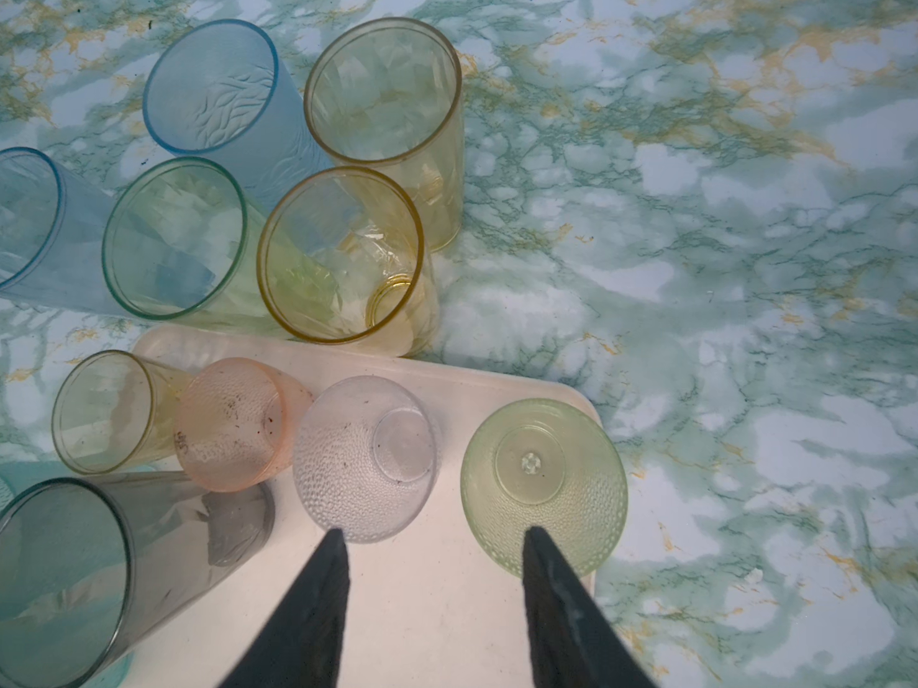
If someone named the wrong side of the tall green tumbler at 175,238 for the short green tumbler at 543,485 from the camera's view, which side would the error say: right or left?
left
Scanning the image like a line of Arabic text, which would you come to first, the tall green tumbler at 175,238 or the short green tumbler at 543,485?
the short green tumbler
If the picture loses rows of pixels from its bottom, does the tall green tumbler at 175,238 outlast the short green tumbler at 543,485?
yes
